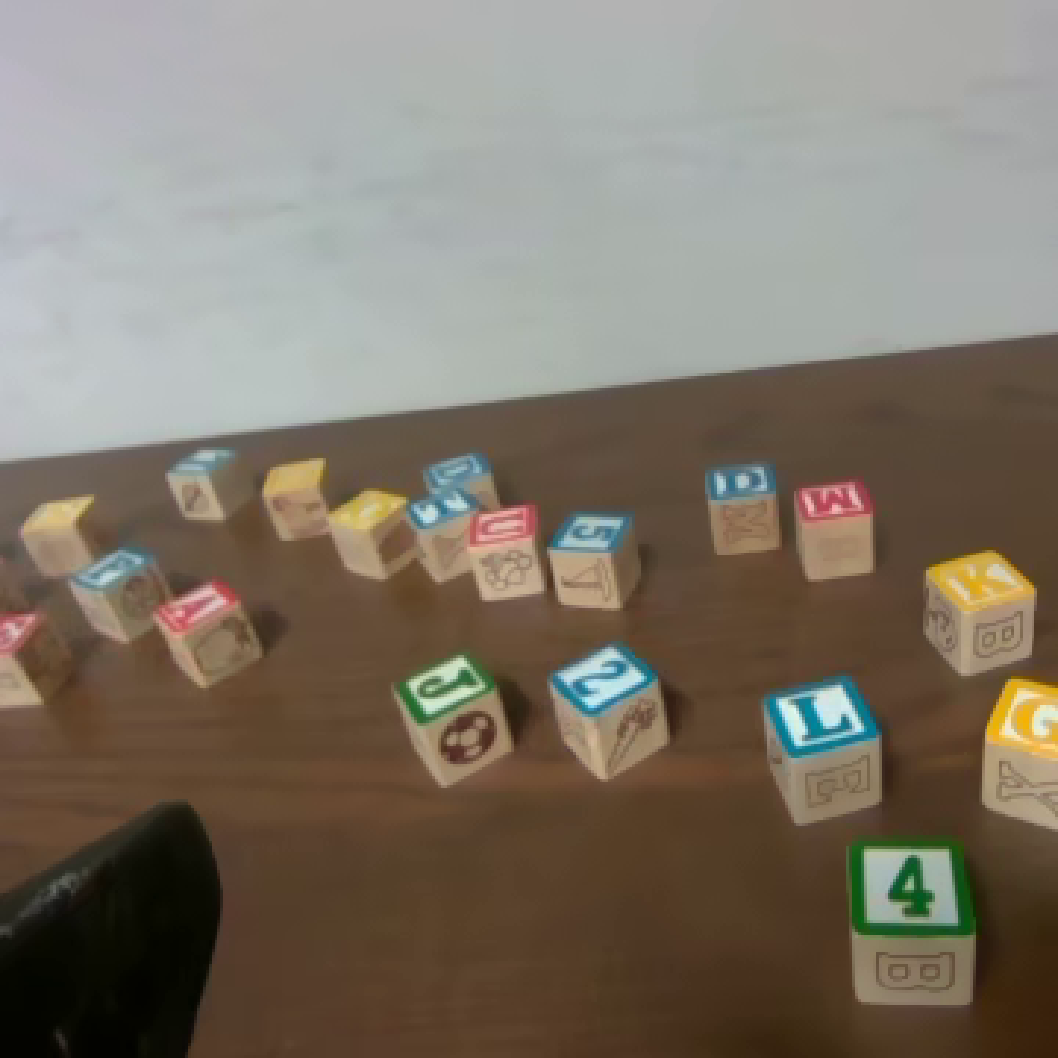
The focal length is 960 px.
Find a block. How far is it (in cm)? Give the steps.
Position in the image: (1044, 724)
Endpoints: (1025, 817), (1057, 688)
Apparent span = √((1057 − 1025)² + (817 − 688)²) = 133 px
Real span ≈ 4.0 cm
Distance from the camera = focal length × real span ÷ apparent span = 960 × 4.0 ÷ 133 = 28.9 cm
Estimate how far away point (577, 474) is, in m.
0.530
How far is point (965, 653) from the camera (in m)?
0.349
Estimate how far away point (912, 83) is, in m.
0.538
